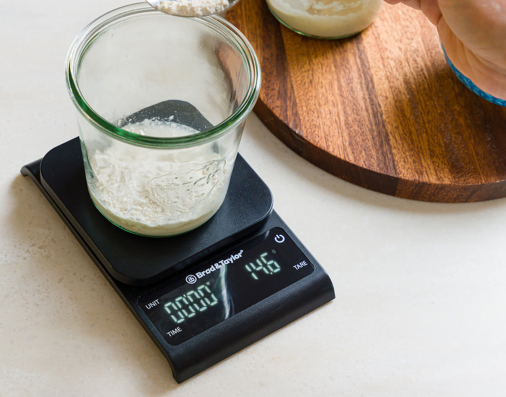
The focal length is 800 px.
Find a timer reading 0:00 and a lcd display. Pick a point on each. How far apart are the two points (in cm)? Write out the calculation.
Timer reading 0:00: at (190, 303), depth: about 47.7 cm
Lcd display: at (224, 285), depth: about 48.5 cm
Gap in the image plane: about 2.2 cm
Depth gap = 48.5 - 47.7 = 0.8 cm
Straight-line distance = sqrt(gap in the image plane^2 + depth gap^2) = sqrt(2.2^2 + 0.8^2) = 2.3 cm
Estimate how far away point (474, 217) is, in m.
0.549
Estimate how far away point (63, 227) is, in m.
0.505
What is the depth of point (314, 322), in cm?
49.3
